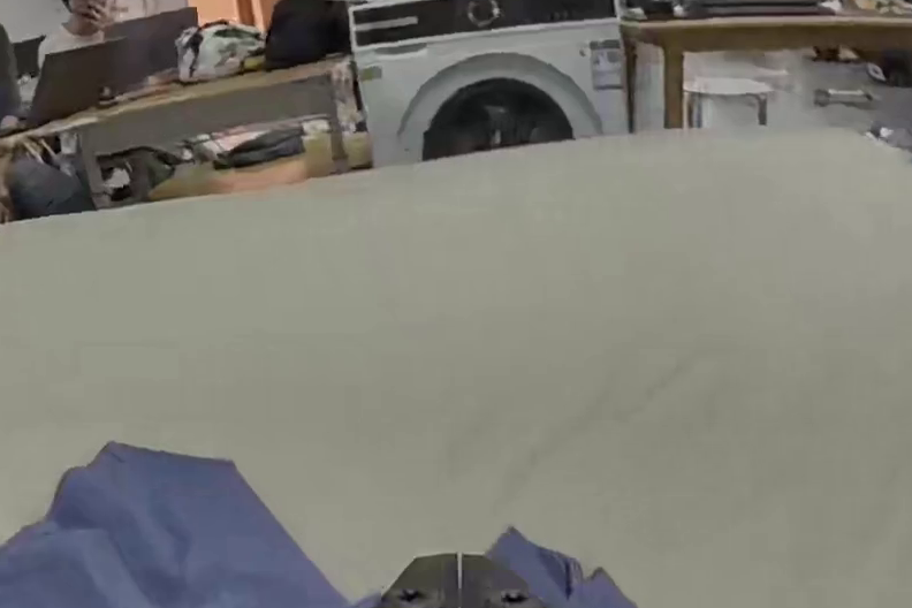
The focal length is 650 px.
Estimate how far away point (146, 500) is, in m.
0.346
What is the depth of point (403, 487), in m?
0.352
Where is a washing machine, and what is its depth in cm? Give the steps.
Location: (489, 69)
Opposite edges: (358, 85), (622, 52)
Size in the image = √((622 − 358)² + (85 − 52)²) = 266 px
Actual size ≈ 58.0 cm
Depth = focal length × actual size / size in the image = 650 × 58.0 / 266 = 141.7 cm
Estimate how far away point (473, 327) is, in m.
0.517
